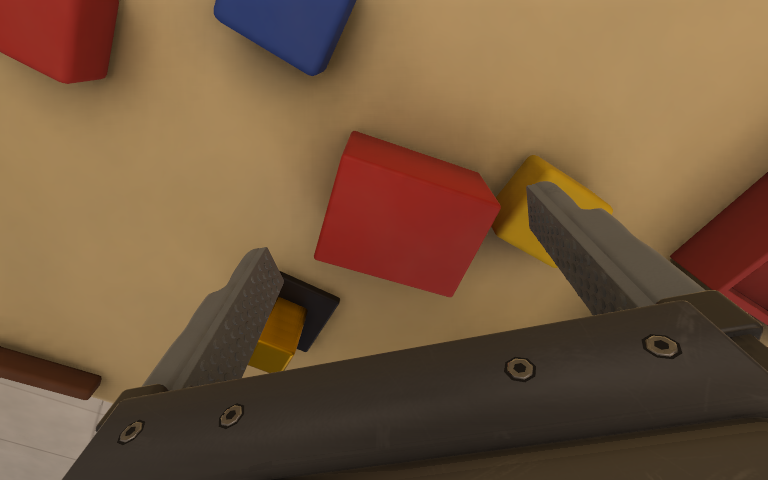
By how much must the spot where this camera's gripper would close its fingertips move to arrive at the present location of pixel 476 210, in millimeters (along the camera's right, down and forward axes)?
(40, -13, 18)

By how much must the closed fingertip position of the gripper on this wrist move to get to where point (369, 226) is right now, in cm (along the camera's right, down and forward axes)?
(-1.2, -0.5, 2.3)

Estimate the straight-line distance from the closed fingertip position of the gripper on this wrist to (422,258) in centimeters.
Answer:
3.7

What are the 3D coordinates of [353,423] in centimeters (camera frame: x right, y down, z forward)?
(-0.5, 2.9, 5.5)

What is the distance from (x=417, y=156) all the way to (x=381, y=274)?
6.8 centimetres

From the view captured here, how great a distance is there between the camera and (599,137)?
0.661 ft

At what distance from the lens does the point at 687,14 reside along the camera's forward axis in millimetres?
172

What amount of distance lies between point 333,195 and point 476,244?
0.248 feet

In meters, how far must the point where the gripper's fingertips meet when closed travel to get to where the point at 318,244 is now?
0.048

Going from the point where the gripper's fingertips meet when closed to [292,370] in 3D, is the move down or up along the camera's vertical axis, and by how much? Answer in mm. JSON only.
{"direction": "down", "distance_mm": 27}

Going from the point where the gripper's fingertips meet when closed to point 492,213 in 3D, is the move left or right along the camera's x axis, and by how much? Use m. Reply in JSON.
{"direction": "right", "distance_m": 0.048}

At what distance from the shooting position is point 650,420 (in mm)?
45

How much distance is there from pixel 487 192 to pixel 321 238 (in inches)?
3.46

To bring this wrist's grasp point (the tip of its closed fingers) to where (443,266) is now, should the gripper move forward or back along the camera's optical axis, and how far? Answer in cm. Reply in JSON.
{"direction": "forward", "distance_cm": 3.4}

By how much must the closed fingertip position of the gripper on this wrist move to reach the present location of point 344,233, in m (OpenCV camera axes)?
(-0.025, -0.002, 0.025)

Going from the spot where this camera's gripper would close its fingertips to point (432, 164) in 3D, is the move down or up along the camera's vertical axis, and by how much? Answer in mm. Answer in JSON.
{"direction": "up", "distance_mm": 40}

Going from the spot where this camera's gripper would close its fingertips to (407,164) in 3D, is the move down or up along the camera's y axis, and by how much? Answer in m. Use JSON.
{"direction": "up", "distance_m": 0.036}

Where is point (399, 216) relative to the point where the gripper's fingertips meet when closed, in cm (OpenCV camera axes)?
(0.3, -1.0, 2.0)

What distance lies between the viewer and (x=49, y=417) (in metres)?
1.558

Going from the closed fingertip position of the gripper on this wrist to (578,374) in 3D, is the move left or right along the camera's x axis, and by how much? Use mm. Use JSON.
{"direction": "right", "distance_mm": 24}
